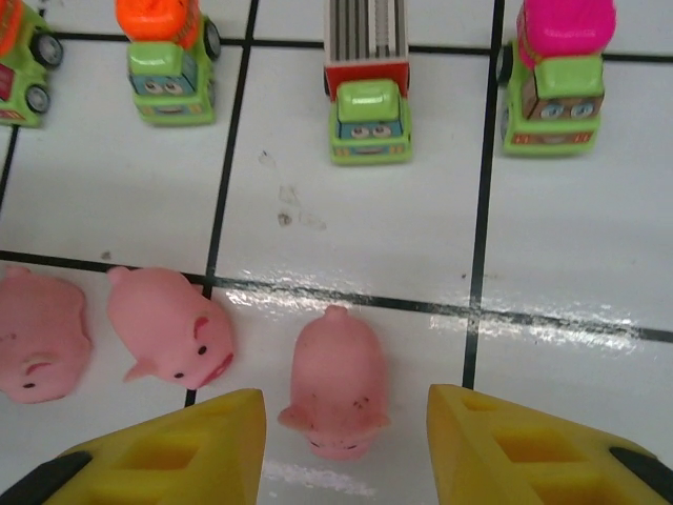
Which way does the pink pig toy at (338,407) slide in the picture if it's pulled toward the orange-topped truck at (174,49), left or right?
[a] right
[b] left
b
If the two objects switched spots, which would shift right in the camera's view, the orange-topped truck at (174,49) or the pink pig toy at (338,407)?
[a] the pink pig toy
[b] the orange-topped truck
b
